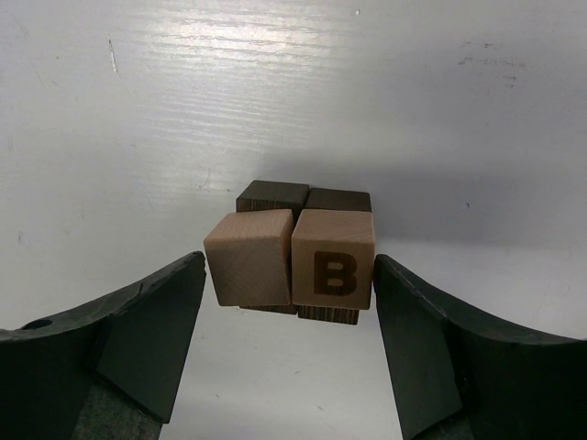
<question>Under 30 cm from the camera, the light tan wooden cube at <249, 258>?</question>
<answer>Yes</answer>
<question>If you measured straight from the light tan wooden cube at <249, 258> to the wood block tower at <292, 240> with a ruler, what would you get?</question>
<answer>That's roughly 18 mm.</answer>
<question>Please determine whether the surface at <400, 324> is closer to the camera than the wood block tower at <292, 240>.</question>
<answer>Yes</answer>
